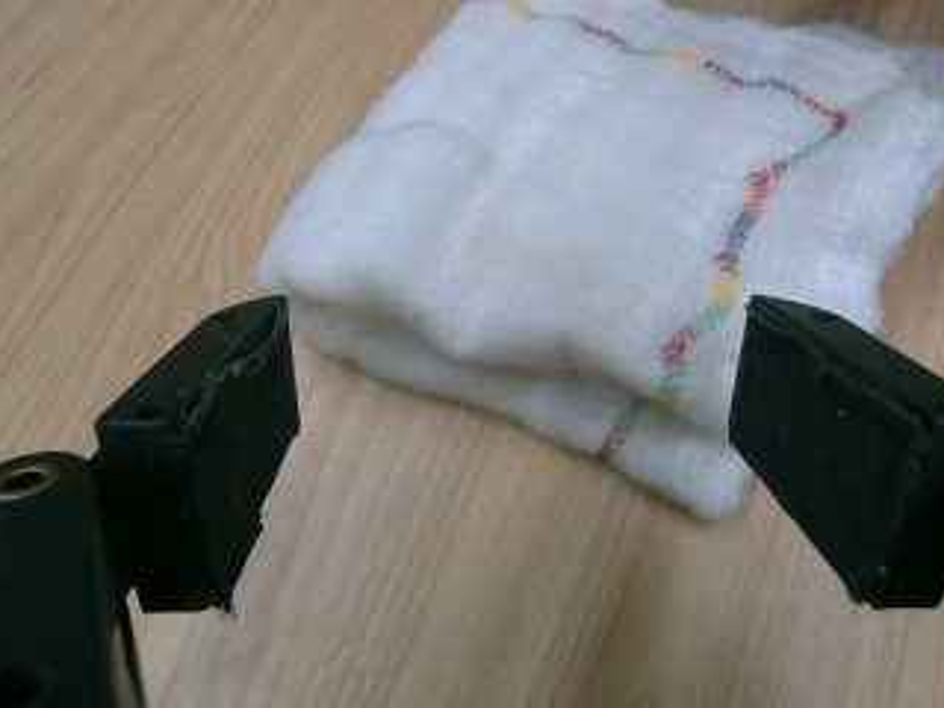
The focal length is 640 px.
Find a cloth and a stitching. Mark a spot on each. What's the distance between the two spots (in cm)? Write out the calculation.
Cloth: at (629, 160), depth ≈ 15.7 cm
Stitching: at (677, 346), depth ≈ 13.5 cm
Difference across the image ≈ 4.6 cm
Depth difference = 15.7 - 13.5 = 2.2 cm
Straight-line distance = √(difference across the image² + depth difference²) = √(4.6² + 2.2²) = 5.1 cm
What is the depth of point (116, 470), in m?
0.069
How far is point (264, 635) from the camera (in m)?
0.148
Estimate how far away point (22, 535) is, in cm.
6.0
